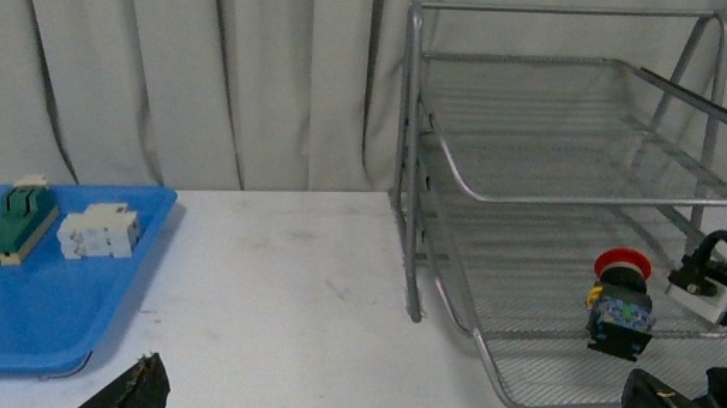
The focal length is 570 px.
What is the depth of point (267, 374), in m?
0.45
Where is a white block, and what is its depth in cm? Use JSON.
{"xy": [99, 233], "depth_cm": 59.5}
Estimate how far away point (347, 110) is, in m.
0.65
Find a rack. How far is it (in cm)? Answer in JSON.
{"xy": [561, 126], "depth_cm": 65.6}
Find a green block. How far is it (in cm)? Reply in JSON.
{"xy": [14, 220], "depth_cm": 62.9}
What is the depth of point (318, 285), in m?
0.56
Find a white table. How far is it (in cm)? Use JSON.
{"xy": [294, 308], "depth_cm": 53.2}
